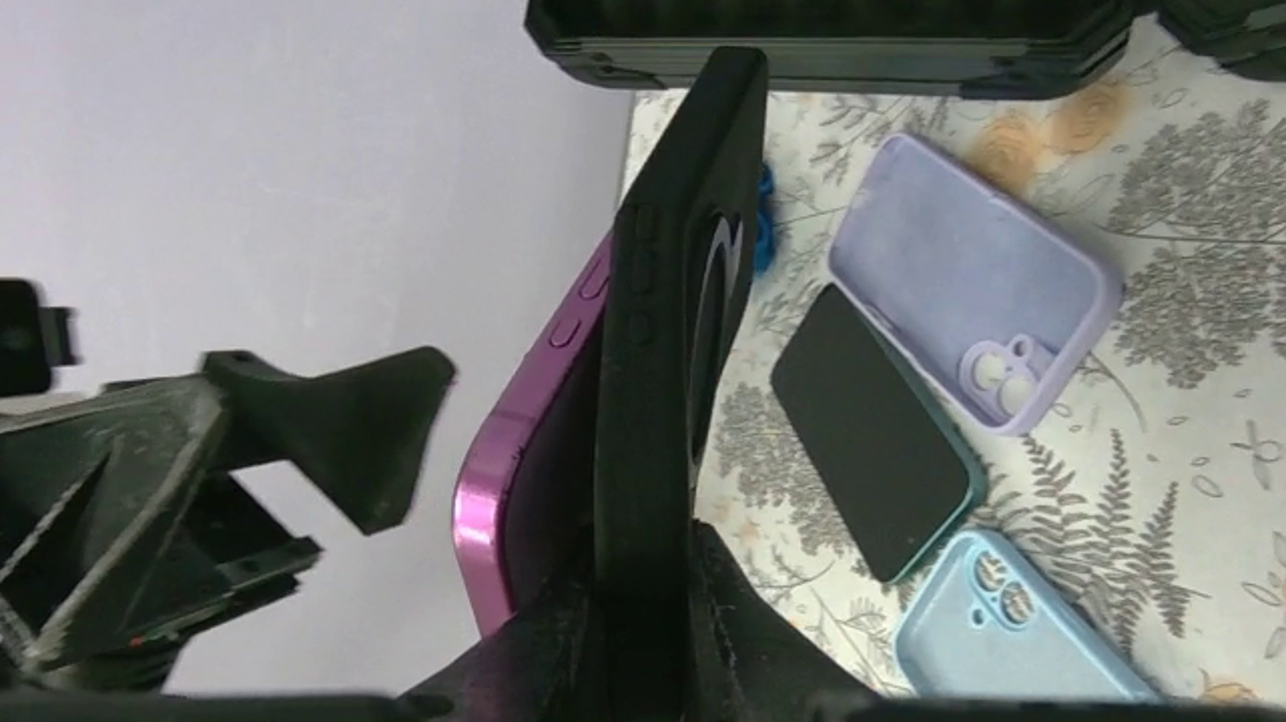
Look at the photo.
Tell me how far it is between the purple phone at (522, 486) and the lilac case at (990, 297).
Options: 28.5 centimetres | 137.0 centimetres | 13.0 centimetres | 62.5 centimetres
28.5 centimetres
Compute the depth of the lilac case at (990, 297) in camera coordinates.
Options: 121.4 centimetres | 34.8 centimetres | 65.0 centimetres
34.8 centimetres
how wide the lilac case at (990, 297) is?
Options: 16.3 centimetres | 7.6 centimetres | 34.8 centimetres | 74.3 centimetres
7.6 centimetres
